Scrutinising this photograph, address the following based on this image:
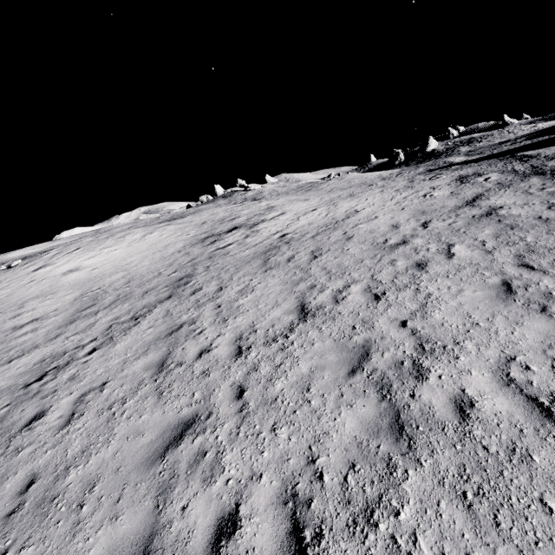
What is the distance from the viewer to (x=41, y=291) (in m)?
14.3

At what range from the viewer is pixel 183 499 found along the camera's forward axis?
4.28 metres

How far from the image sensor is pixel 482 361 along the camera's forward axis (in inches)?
208

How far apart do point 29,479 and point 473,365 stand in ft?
28.4

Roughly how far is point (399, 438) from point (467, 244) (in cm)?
773

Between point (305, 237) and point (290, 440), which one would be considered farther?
point (305, 237)

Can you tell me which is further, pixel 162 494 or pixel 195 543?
pixel 162 494

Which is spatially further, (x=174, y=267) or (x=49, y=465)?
(x=174, y=267)

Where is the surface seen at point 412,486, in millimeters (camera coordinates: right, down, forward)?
(1834, 2848, 3773)

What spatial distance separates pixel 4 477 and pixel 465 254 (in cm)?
1276

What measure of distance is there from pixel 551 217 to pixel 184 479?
44.5 feet

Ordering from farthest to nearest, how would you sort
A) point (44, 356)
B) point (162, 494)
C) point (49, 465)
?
point (44, 356) > point (49, 465) > point (162, 494)

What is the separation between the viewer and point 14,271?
1752 centimetres

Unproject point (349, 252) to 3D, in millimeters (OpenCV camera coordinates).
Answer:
(2892, -999, 11219)

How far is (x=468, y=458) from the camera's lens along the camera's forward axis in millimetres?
3920

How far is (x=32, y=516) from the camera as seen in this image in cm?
460

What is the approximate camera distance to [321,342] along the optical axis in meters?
6.79

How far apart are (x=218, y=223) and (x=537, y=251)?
18735mm

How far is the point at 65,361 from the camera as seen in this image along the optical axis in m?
8.68

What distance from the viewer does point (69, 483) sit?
4.97m

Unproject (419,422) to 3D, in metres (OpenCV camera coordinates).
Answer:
(2.31, 2.36, 4.52)

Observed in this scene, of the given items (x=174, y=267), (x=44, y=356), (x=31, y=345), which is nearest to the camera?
(x=44, y=356)

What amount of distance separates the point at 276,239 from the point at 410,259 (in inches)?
291
